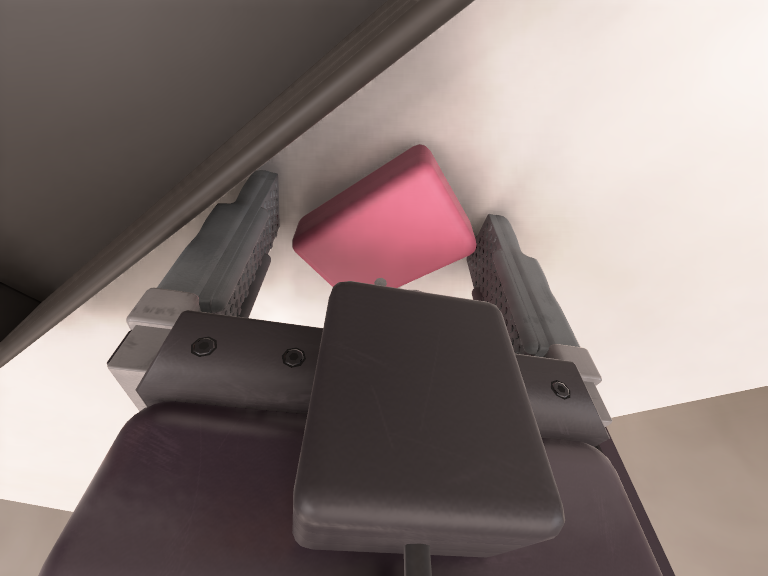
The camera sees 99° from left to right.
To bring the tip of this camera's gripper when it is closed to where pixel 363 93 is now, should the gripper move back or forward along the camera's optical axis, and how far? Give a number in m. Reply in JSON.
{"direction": "back", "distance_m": 0.037}

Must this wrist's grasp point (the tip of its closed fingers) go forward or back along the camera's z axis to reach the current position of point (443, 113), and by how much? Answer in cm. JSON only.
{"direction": "back", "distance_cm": 3.3}

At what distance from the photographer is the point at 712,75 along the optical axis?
0.369ft

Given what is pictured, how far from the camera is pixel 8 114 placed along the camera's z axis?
0.120m

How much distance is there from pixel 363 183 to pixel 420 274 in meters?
0.046

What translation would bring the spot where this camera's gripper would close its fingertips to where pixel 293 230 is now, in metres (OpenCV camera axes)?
(-0.043, 0.004, 0.005)

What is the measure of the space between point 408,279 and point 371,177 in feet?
0.154

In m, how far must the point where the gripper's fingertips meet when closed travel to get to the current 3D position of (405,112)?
0.048

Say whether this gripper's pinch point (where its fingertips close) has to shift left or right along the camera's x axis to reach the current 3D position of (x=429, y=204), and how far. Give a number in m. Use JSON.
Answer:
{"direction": "right", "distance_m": 0.018}

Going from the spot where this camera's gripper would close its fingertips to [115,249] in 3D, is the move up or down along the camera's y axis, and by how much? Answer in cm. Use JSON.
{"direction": "down", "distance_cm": 2.0}

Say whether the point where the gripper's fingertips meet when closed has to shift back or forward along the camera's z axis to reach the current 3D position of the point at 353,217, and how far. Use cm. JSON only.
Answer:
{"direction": "back", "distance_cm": 2.8}

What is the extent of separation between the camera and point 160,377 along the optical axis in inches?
2.37

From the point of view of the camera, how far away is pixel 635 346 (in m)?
0.223

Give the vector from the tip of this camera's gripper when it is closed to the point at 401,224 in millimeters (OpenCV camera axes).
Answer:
(8, 7, -27)

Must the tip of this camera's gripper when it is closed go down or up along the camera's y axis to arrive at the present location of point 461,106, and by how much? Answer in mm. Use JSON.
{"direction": "up", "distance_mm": 34}

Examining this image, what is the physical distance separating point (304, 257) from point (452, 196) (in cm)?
6.6

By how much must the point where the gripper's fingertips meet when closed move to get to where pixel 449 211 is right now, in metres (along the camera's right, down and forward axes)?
(0.026, 0.003, -0.030)

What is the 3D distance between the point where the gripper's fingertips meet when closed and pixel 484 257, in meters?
0.050

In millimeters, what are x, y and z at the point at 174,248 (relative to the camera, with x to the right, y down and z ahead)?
(-108, -20, 169)

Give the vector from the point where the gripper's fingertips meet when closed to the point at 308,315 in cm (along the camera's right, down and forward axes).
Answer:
(-4.6, 4.9, 5.0)
